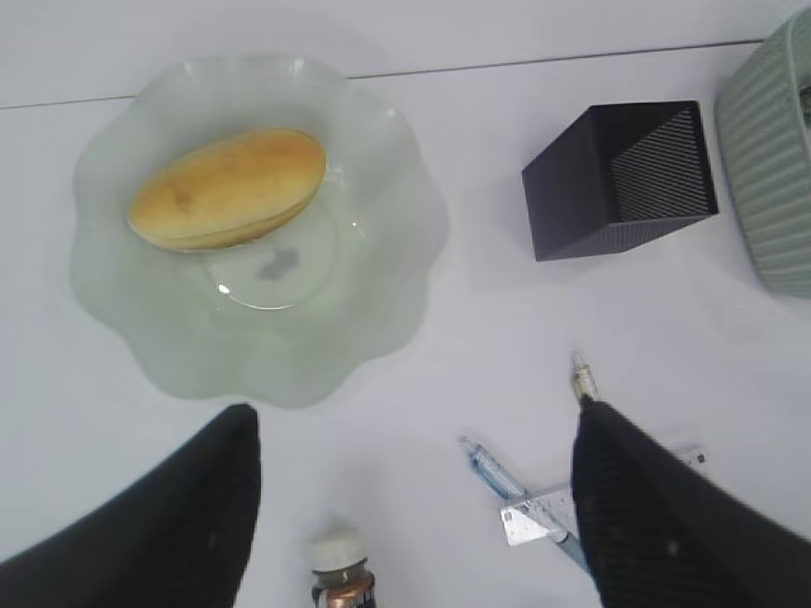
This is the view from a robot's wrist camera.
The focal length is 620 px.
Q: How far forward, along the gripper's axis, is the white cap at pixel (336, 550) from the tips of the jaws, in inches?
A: The white cap at pixel (336, 550) is 7.1 inches ahead.
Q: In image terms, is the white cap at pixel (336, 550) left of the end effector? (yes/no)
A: yes
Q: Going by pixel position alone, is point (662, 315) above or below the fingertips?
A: Point (662, 315) appears above the fingertips in the photo.
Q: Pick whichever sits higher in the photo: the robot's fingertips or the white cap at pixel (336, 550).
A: The robot's fingertips are higher in the photo.
